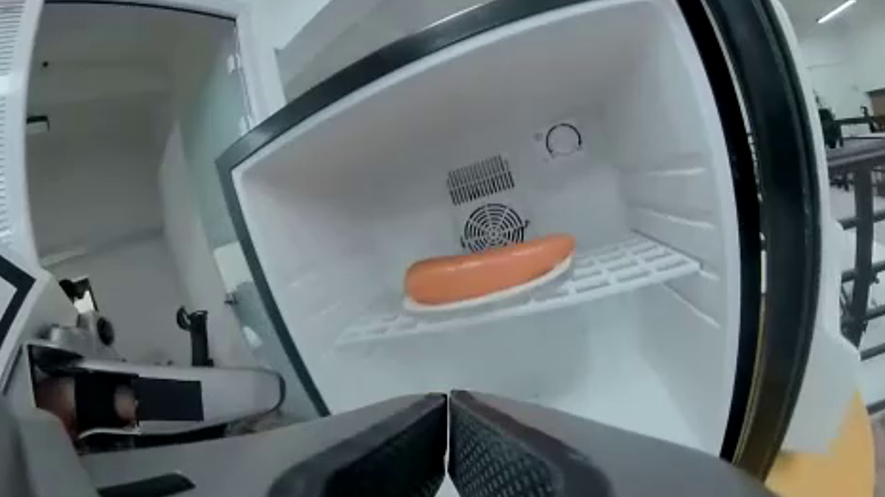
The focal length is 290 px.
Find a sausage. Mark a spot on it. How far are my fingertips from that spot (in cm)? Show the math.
Where the fingertips would meet: pixel (435, 387), depth ≈ 10.7 cm
Sausage: pixel (452, 277), depth ≈ 26.9 cm
Ahead = object depth − fingertip depth = 26.9 − 10.7 = 16.2 cm
Right of the fingertips ≈ 0.6 cm
Down from the fingertips ≈ -2.9 cm
Straight-line distance = √(ahead² + right² + down²) = √(16.2² + 0.6² + (-2.9)²) = 16.5 cm
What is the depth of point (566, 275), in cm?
26.6
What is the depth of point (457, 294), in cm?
26.5
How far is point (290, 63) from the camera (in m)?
1.174
